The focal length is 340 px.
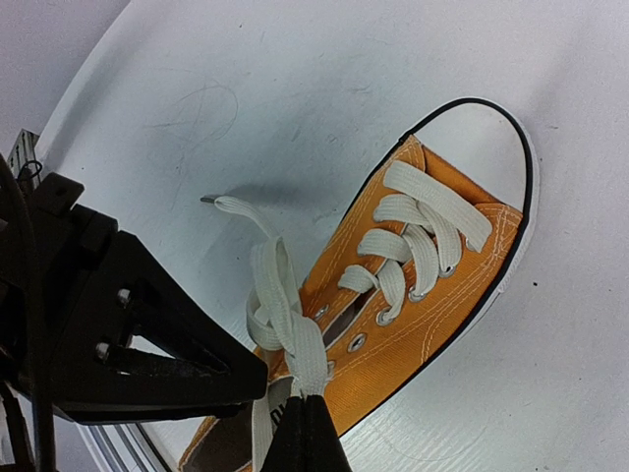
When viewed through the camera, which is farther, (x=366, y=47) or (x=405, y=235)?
(x=366, y=47)

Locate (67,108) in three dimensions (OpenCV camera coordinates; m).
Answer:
(-0.388, -0.207, 0.426)

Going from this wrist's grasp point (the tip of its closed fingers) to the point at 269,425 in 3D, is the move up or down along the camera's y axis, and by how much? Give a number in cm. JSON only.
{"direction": "down", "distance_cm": 3.1}

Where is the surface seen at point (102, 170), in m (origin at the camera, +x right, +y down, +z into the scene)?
(-0.230, -0.074, 0.329)

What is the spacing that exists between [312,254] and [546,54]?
208 millimetres

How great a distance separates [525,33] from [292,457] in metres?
0.265

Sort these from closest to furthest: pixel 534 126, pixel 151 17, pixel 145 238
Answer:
1. pixel 534 126
2. pixel 145 238
3. pixel 151 17

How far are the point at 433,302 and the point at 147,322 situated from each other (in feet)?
0.404

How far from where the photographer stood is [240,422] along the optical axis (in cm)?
13.9

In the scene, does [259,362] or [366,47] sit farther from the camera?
[366,47]

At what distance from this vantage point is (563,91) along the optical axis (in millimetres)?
156

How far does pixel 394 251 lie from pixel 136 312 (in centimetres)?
10.9

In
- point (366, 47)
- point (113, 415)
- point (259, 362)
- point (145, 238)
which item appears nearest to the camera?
point (113, 415)

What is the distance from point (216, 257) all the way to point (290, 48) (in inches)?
6.91

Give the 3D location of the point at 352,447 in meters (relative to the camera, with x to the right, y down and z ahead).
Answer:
(0.027, 0.125, 0.173)

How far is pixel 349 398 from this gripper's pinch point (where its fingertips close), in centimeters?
5.3

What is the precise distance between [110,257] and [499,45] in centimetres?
25.3

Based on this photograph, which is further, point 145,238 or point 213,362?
point 145,238

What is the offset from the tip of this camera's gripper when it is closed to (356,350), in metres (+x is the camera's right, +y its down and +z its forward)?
(0.018, -0.003, 0.043)

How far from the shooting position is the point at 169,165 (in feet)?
0.907

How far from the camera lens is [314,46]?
23.7cm

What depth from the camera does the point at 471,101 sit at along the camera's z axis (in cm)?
14.1

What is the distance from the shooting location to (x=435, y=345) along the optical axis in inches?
5.53

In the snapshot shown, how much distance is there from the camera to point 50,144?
0.427 metres

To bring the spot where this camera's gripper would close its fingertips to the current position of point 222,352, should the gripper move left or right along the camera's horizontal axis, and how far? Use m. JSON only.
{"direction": "left", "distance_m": 0.036}

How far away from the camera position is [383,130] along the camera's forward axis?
20.2 cm

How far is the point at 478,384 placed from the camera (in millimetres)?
154
